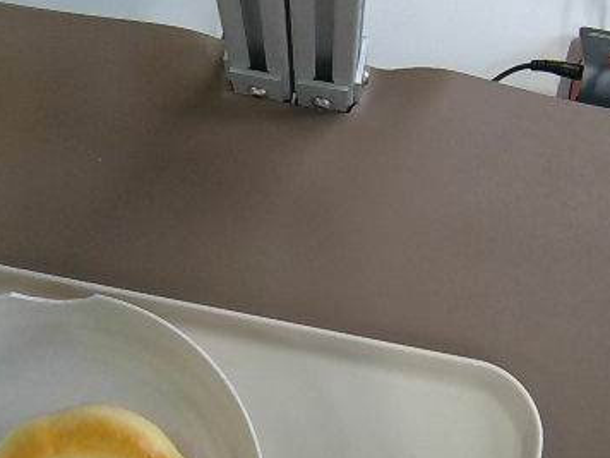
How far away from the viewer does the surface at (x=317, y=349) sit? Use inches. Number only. 14.7
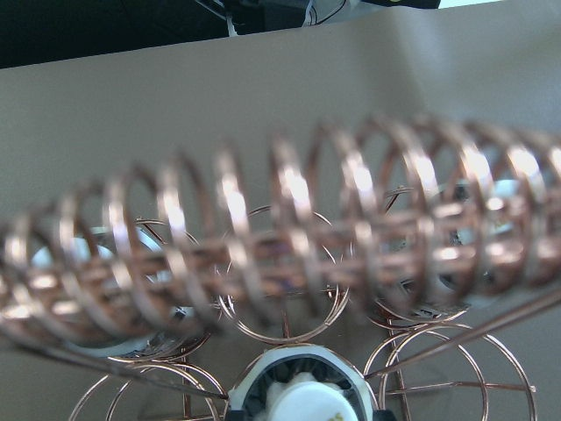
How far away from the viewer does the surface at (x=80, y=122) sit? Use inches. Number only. 16.5
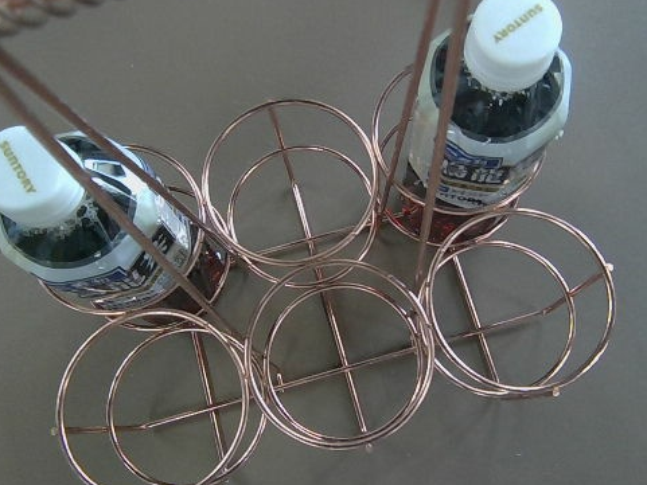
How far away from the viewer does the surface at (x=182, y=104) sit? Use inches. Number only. 17.8
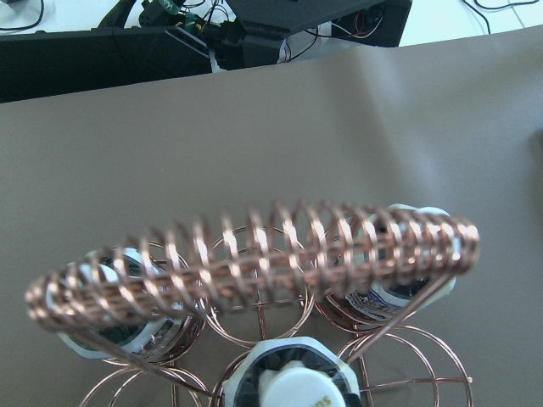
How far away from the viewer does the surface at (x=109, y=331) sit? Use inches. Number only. 7.9
